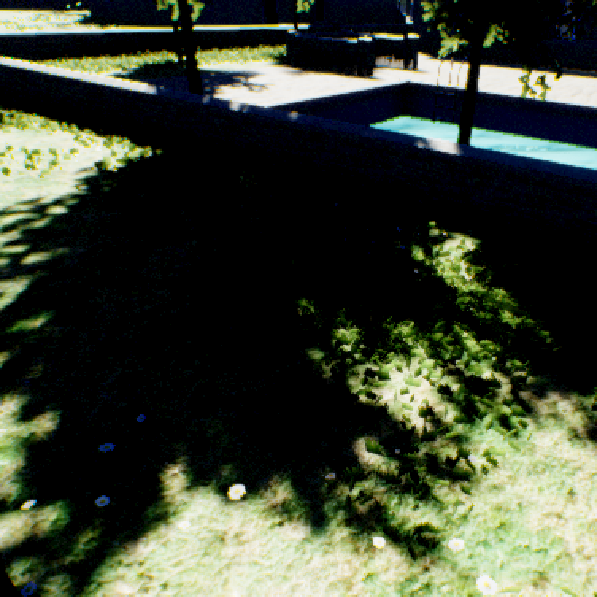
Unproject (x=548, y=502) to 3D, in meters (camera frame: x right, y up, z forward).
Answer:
(1.41, -1.15, 2.58)

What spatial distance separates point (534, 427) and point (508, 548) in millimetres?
974

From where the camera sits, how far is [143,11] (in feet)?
126

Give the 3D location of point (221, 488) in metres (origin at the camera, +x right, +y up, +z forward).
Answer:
(-0.41, -1.07, 2.87)

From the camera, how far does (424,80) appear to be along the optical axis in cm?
1756

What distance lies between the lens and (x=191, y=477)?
9.73 ft

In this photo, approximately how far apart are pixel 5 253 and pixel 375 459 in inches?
180

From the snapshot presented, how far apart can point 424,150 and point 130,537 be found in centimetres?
540

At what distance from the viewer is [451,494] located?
2.69 metres

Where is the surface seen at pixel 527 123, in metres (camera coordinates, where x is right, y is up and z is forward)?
(6.90, 5.19, 14.71)

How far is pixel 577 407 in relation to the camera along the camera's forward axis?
3.23 meters

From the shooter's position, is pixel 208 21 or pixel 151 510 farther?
pixel 208 21

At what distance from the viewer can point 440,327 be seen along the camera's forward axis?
13.6ft

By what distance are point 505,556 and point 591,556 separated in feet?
1.46

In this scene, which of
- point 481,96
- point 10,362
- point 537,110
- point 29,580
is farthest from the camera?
point 481,96

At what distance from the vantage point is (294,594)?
228 cm

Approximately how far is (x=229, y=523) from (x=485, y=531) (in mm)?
1351

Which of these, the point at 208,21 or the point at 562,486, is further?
the point at 208,21

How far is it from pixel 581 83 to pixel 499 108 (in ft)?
18.2

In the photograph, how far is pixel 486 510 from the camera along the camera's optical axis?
8.45 feet

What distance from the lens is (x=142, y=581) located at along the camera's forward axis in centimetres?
243

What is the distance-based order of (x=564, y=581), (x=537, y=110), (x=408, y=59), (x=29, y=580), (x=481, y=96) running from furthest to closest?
1. (x=408, y=59)
2. (x=481, y=96)
3. (x=537, y=110)
4. (x=29, y=580)
5. (x=564, y=581)
